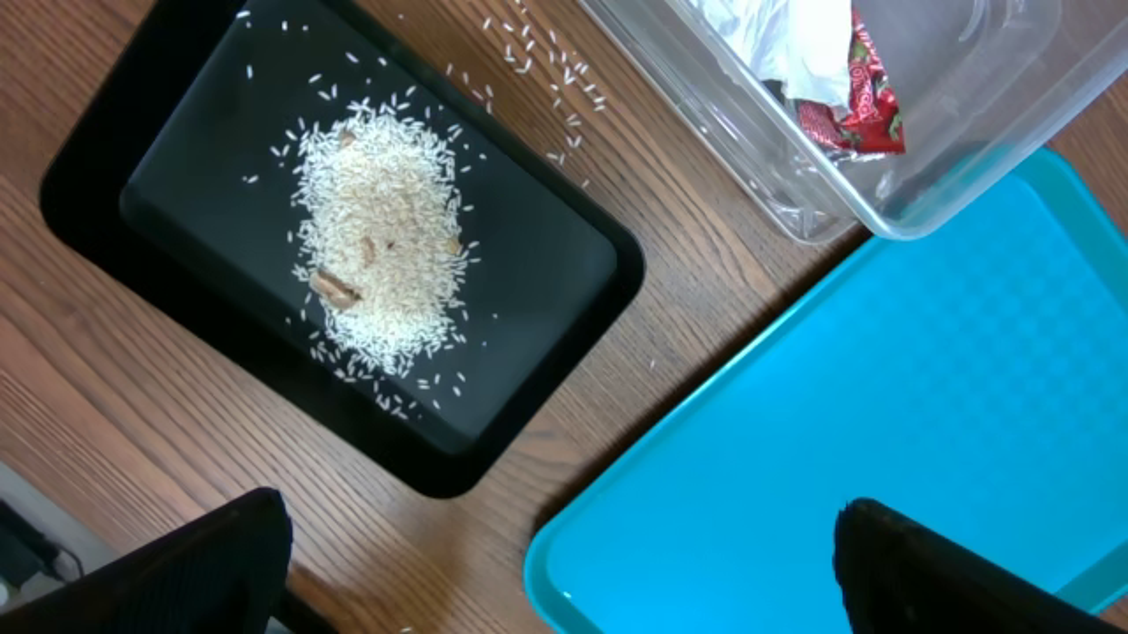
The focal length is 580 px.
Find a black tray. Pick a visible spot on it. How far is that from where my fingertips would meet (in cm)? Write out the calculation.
Where the fingertips would meet: at (562, 521), depth ≈ 9.5 cm
Black tray: at (178, 131), depth ≈ 31.5 cm
Ahead = object depth − fingertip depth = 31.5 − 9.5 = 22.0 cm
Right of the fingertips ≈ -21.6 cm
Down from the fingertips ≈ -13.8 cm
Total distance = √(ahead² + right² + down²) = √(22.0² + (-21.6)² + (-13.8)²) = 33.8 cm
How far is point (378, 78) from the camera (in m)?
0.314
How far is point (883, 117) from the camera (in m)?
0.296
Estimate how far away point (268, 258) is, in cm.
33.1
